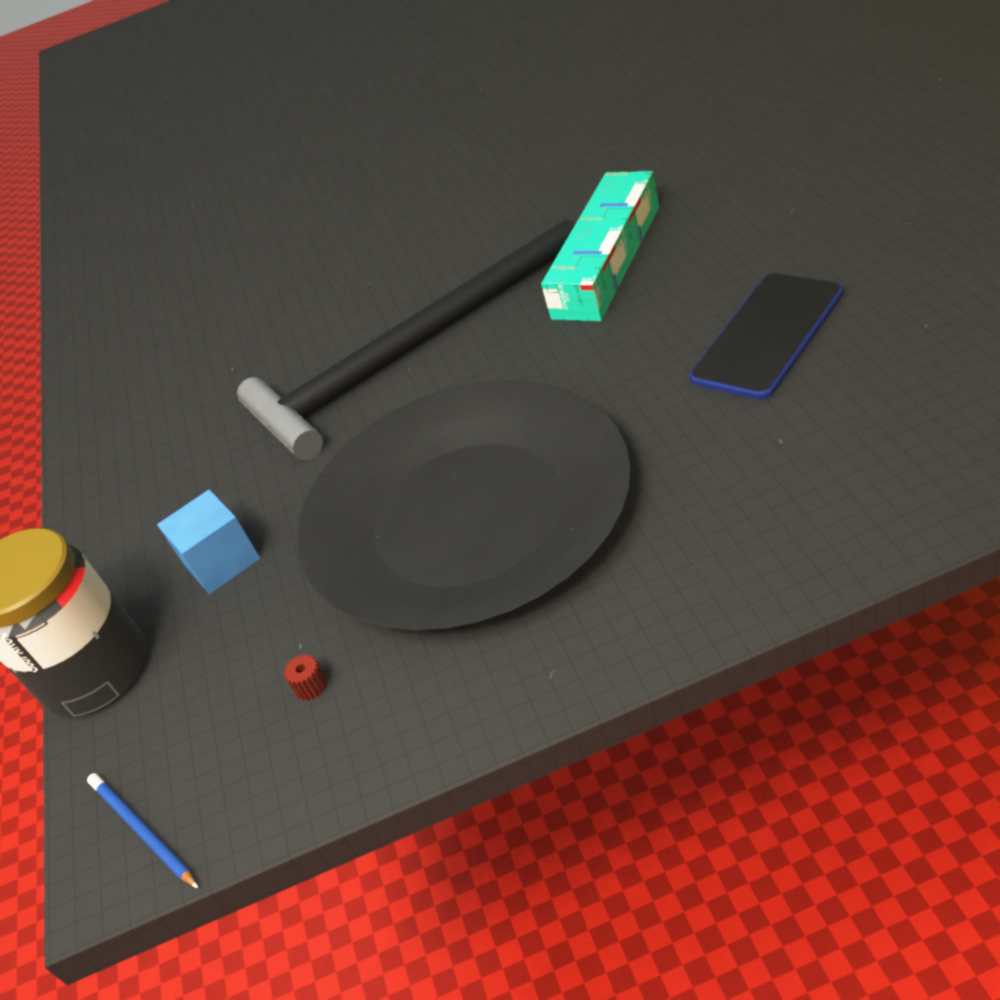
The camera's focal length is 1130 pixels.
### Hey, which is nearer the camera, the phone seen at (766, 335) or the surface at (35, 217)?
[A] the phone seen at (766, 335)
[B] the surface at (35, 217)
A

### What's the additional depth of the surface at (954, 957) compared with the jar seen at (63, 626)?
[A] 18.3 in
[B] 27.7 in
A

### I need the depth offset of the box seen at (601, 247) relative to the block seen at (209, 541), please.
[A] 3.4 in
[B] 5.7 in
B

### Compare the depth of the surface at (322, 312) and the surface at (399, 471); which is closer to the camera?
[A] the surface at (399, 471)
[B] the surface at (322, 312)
A

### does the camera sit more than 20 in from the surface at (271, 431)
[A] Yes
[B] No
A

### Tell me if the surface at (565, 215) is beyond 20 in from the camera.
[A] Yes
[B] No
A

